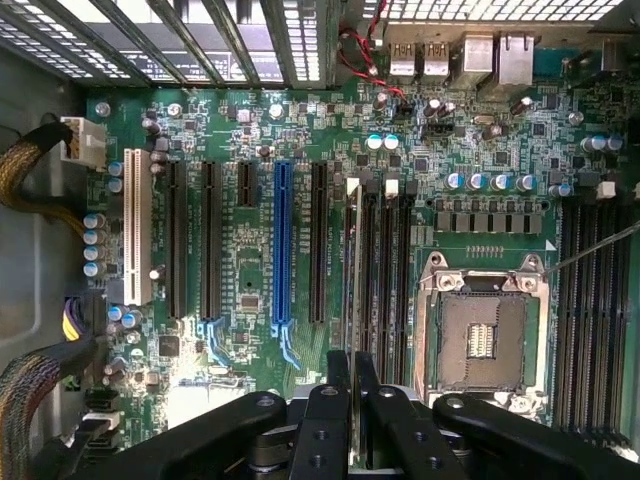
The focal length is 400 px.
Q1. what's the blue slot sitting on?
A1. the green circuit board

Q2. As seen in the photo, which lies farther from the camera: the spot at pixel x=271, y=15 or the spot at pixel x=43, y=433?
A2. spot at pixel x=43, y=433

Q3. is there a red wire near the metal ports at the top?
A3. Yes, there's a red wire just left of the ports.

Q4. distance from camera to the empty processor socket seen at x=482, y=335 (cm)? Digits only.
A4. 22.6

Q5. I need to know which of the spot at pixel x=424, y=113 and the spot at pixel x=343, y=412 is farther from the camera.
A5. spot at pixel x=424, y=113

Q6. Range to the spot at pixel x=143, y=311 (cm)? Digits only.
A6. 23.1

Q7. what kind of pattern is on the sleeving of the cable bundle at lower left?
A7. a braided mesh

